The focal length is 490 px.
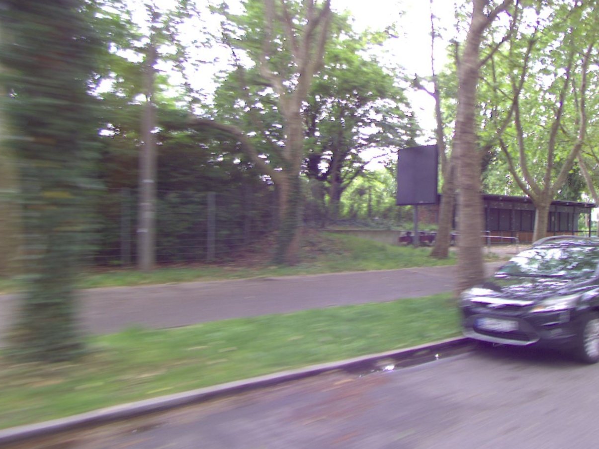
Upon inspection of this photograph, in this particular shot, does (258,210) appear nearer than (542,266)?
No

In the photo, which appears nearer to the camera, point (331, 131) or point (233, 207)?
point (233, 207)

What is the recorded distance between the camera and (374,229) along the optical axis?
25.2 m

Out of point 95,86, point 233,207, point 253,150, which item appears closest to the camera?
point 95,86

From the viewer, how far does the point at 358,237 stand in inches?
881

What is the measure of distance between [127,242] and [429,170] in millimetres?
14260

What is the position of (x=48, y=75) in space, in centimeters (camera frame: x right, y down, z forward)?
(-232, -134, 491)

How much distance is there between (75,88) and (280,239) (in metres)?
10.5

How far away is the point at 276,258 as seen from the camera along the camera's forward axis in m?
15.5

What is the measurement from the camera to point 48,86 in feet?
16.2

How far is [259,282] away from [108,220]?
5.59m

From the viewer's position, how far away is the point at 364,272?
14.3 metres

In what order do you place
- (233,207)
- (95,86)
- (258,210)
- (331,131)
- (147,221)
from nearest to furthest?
(95,86) < (147,221) < (233,207) < (258,210) < (331,131)

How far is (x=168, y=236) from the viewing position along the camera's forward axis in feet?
50.1

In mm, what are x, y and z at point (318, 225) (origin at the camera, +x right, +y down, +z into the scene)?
(971, 27, 24633)

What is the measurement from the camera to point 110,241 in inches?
561

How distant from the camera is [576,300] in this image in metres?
5.51

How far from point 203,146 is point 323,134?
8696mm

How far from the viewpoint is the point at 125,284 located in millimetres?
11438

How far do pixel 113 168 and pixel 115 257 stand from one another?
2.72 meters

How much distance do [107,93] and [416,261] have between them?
44.2ft

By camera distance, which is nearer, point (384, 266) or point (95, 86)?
point (95, 86)

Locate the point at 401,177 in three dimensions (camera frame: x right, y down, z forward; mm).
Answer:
(5212, -2331, 24863)
